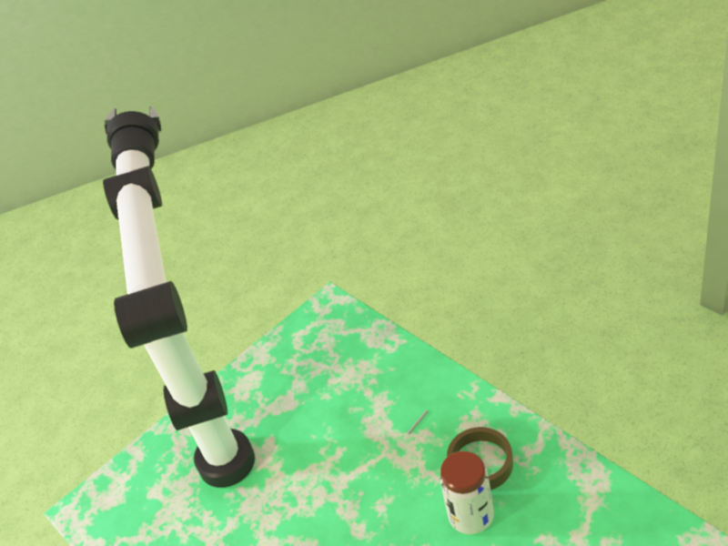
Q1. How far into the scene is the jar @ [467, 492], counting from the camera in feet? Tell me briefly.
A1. The camera depth at the jar @ [467, 492] is 3.9 feet.

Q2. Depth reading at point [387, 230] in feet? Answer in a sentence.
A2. From where the picture was taken, point [387, 230] is about 9.8 feet away.

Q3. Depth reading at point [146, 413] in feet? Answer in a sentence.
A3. From the viewpoint of this photo, point [146, 413] is 8.6 feet away.

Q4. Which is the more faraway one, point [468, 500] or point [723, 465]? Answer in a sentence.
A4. Between point [723, 465] and point [468, 500], the one that lies farther from the camera is point [723, 465].

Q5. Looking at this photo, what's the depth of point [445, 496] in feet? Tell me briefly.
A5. The range from the camera to point [445, 496] is 4.0 feet.

